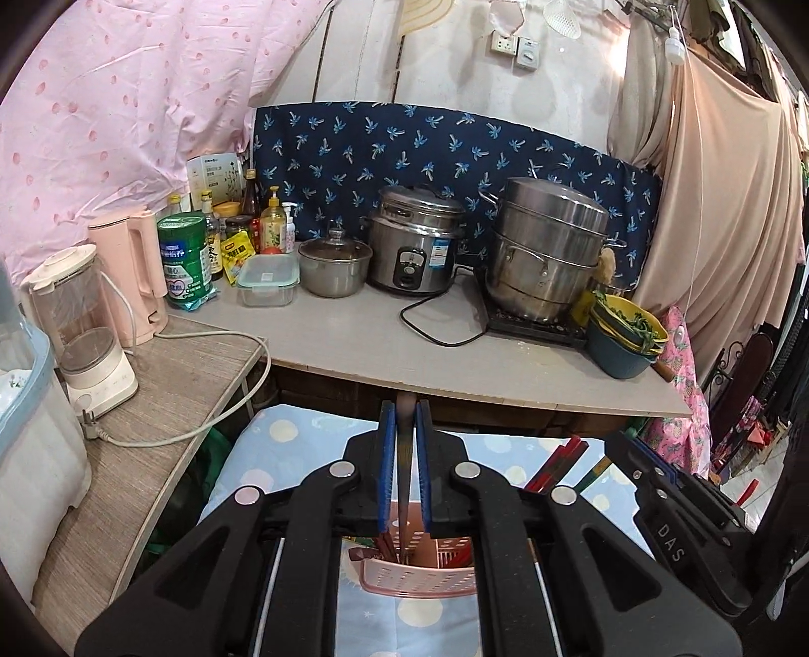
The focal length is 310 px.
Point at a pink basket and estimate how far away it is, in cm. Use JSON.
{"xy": [419, 578], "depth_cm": 20.7}
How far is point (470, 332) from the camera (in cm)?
71.5
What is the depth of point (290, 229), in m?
0.92
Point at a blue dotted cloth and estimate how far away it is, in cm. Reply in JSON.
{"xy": [284, 443], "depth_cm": 42.2}
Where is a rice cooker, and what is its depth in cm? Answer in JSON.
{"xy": [417, 231], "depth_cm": 70.9}
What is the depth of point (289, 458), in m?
0.40
